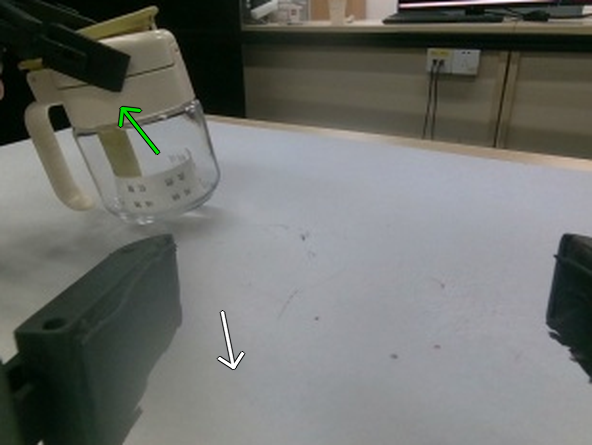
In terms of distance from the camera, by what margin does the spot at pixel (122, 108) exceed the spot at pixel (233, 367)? Just about 59 mm.
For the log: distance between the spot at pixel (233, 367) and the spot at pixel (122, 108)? Roughly 165 mm in a straight line.
